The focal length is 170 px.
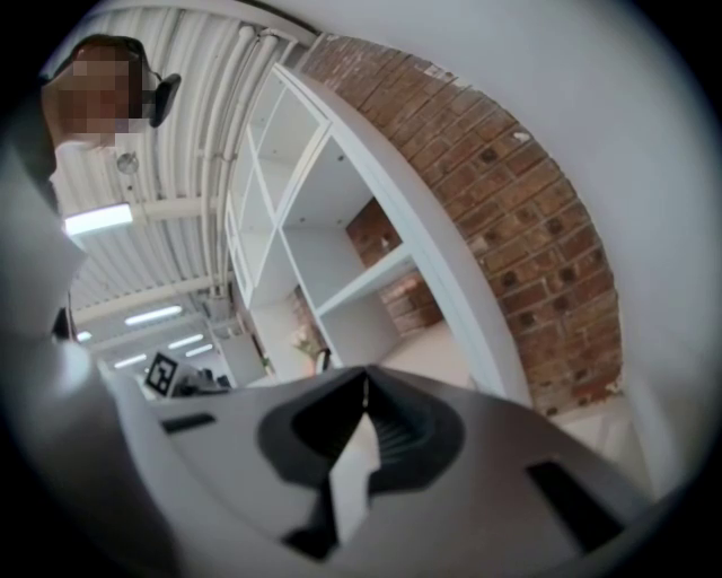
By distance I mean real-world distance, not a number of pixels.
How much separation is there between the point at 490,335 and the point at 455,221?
1.138 ft

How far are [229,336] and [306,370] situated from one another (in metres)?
2.89

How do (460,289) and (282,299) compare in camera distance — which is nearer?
(460,289)

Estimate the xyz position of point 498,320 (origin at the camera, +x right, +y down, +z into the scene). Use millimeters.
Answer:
(252, 68, 269)

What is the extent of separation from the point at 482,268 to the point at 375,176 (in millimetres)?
378

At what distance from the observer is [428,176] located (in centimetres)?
43.1

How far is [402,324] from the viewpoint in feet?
2.00

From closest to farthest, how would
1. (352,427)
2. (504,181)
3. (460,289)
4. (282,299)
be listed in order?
(352,427) < (460,289) < (504,181) < (282,299)

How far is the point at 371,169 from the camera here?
0.20 meters

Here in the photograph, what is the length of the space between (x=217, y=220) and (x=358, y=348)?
2210 millimetres

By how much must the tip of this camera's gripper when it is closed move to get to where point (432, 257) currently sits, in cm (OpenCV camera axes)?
(8.1, -8.2, 7.1)

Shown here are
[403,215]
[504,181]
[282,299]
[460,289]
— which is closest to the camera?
[460,289]

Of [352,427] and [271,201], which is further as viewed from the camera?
[271,201]

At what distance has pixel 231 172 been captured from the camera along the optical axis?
45.14 inches

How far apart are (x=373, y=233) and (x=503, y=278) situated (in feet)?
1.43

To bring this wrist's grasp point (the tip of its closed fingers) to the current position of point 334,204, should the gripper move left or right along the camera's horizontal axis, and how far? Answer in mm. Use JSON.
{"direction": "left", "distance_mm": 73}

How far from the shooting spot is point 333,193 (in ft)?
1.25

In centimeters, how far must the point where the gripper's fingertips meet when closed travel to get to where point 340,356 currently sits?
27.3

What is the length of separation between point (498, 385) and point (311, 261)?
17.03 inches

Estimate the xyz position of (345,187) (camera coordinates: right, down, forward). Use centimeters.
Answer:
(-4.6, -23.6, 38.1)

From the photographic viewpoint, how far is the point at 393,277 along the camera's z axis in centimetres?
33.6

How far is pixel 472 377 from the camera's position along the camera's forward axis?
0.17 metres

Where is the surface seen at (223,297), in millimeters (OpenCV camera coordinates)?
(-3182, 297, 3195)

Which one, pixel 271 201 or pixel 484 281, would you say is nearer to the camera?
pixel 484 281

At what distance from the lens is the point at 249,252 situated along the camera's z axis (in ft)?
2.40

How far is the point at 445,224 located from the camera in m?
0.28

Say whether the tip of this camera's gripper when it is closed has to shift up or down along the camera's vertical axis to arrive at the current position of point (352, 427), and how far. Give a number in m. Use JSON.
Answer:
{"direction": "down", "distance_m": 0.039}
